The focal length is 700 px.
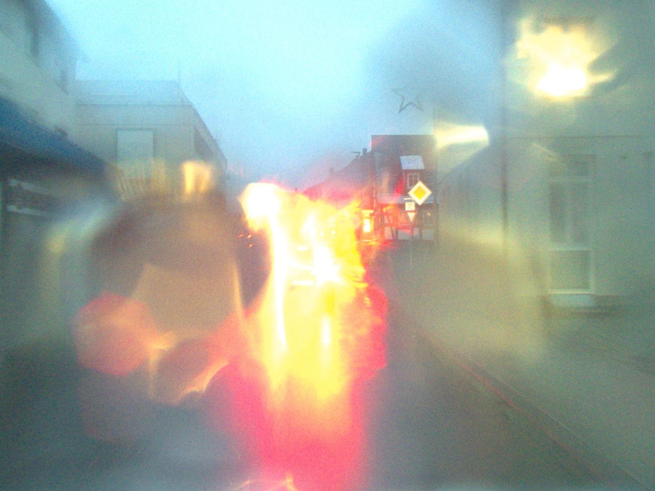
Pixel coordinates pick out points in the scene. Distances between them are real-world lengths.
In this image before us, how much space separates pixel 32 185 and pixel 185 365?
50.0 feet

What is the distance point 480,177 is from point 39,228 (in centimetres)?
1477

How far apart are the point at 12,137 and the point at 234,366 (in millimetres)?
13895

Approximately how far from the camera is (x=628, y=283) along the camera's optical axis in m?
13.7

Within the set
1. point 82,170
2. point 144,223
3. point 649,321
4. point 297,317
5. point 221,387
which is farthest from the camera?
point 144,223

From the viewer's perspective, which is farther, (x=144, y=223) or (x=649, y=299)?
(x=144, y=223)

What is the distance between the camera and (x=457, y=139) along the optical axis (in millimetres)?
17801

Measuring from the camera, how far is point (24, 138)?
20288 mm

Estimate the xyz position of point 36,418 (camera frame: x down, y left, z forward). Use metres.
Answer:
(1.46, 2.58, 6.31)

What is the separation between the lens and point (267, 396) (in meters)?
7.06

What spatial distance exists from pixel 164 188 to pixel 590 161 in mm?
43705

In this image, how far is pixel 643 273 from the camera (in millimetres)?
13696

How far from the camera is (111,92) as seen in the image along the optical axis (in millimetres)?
56197

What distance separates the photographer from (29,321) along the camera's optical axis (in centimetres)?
1408

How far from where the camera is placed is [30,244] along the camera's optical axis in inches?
869

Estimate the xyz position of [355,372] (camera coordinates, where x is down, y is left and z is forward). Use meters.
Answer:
(1.41, -0.33, 8.24)

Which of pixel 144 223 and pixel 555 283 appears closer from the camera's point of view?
pixel 555 283

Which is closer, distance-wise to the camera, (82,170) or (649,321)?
(649,321)

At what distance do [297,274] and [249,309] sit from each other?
144 centimetres

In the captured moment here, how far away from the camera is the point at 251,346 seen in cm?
1000

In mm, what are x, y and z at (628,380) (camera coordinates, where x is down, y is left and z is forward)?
(1318, -3082, 7144)

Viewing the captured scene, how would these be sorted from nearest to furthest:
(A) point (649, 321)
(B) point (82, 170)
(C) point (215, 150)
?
(A) point (649, 321)
(B) point (82, 170)
(C) point (215, 150)

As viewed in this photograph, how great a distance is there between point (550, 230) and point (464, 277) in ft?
12.4
